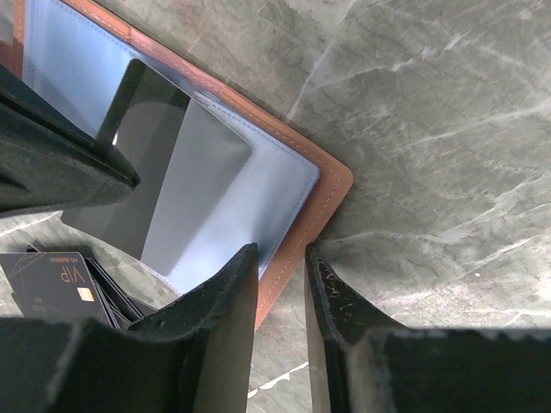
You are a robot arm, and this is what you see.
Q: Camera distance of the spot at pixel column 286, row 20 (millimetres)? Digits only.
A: 124
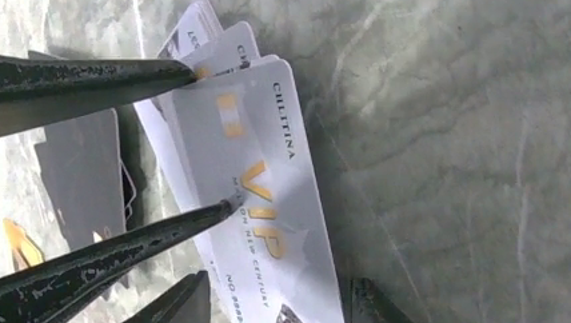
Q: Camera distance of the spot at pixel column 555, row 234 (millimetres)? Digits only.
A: 105
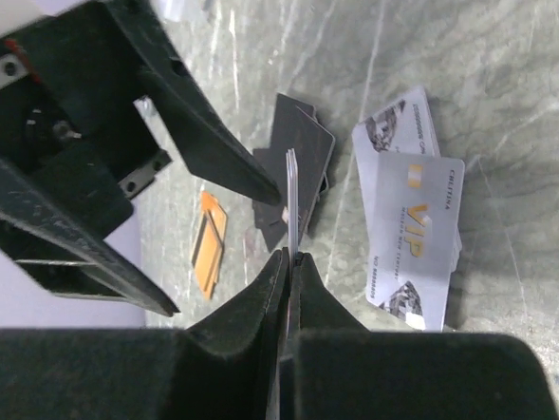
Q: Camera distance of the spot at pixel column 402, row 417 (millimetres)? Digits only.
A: 28
